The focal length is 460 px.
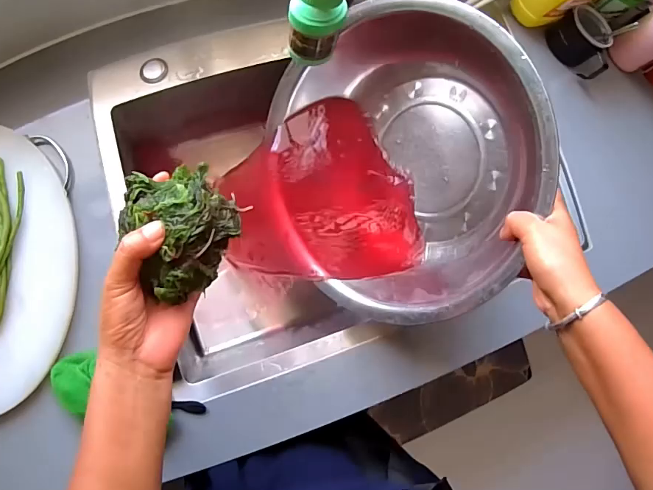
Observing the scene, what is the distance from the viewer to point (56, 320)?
45.9 cm

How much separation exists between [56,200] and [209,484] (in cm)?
37.6

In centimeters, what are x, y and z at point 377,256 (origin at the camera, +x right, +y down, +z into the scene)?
(6.1, 1.4, 54.2)

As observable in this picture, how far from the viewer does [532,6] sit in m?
0.611

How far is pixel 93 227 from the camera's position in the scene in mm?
490

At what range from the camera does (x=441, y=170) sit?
0.519m

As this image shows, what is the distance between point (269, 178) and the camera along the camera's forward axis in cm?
56.5

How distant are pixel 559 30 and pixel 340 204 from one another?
50.1 cm

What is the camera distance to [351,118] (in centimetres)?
57.0

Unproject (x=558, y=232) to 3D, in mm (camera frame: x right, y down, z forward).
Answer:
(192, -14, 342)

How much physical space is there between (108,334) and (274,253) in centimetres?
28.8

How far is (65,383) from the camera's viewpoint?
1.452 ft

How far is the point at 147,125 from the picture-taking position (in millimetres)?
608

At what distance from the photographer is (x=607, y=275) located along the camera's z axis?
0.649 metres

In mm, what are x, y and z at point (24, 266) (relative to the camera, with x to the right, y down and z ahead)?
(-359, 16, 451)

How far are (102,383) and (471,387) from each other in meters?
1.348
